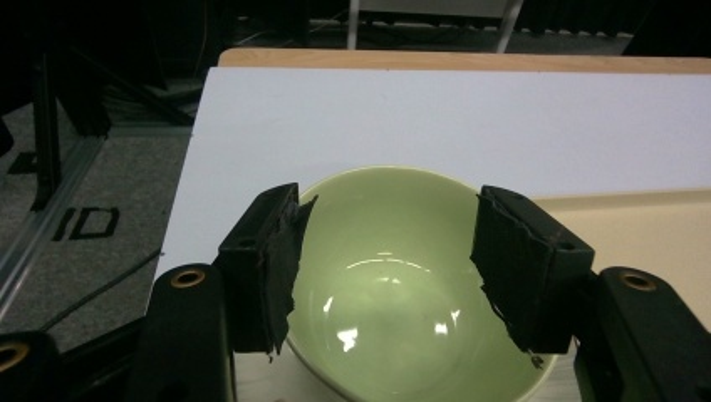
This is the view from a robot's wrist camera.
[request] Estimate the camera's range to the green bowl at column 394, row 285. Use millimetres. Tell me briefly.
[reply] It's 221 millimetres away.
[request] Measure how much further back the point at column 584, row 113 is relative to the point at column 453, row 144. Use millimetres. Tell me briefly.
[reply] By about 62 millimetres.
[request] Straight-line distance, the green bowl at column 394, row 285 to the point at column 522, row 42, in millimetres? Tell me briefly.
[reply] Best guess: 2302 millimetres.
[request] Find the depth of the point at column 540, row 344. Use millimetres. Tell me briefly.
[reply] I'd estimate 79 millimetres.
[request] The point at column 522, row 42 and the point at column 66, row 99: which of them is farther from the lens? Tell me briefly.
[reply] The point at column 522, row 42 is further away.
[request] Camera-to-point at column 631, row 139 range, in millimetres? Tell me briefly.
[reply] It's 370 millimetres away.
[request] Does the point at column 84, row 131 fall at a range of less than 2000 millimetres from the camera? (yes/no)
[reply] Yes.
